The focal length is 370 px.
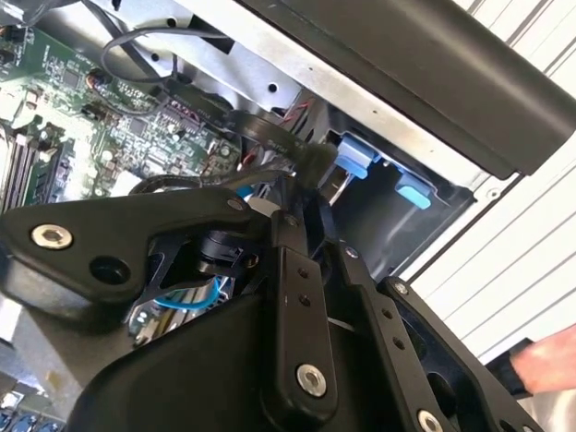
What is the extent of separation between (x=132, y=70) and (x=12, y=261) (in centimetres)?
27.2

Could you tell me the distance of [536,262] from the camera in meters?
0.352

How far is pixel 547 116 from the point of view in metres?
0.134

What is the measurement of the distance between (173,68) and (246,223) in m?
0.211

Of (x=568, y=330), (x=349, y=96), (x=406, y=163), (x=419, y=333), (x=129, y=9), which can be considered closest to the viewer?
(x=419, y=333)

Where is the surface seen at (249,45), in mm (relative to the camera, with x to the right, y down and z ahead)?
(-13, -60, 128)

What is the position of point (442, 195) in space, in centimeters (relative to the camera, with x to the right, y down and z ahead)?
(7.1, -1.0, 16.8)

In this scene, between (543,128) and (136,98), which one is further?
(136,98)

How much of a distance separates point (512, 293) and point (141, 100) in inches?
15.69

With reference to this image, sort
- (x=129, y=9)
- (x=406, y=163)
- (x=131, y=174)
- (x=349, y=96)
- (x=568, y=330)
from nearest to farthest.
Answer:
1. (x=349, y=96)
2. (x=406, y=163)
3. (x=129, y=9)
4. (x=131, y=174)
5. (x=568, y=330)

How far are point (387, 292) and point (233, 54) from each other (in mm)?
151

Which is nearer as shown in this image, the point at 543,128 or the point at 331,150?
the point at 331,150

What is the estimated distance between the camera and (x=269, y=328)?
78 millimetres

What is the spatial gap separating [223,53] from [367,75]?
0.100 metres

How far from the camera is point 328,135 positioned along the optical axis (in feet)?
0.525

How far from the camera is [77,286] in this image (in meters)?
0.063

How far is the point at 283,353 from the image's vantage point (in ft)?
0.223

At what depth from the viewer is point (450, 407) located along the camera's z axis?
9.3 cm

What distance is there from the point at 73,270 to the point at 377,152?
0.429 feet

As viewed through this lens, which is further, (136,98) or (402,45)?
(136,98)

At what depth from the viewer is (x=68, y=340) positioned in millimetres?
63

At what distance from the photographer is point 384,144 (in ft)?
0.516

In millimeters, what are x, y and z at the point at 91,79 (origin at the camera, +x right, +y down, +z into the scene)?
(-151, -105, 278)
